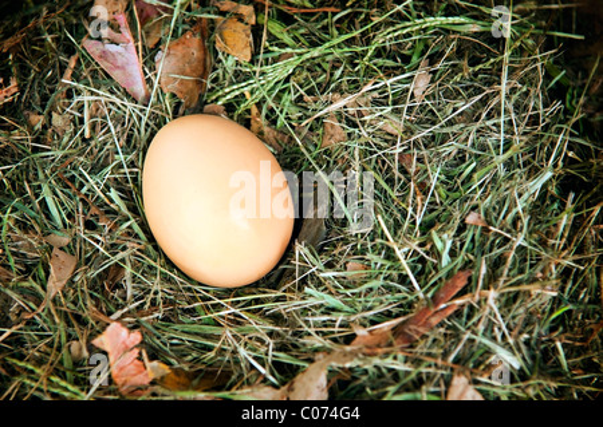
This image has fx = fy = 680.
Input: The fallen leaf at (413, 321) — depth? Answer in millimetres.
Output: Its depth is about 206 millimeters.
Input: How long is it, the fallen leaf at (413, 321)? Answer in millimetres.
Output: around 40 millimeters
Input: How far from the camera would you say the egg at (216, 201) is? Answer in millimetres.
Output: Approximately 210 millimeters.
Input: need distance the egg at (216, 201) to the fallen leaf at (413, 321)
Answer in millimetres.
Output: It comes to 71 millimeters.
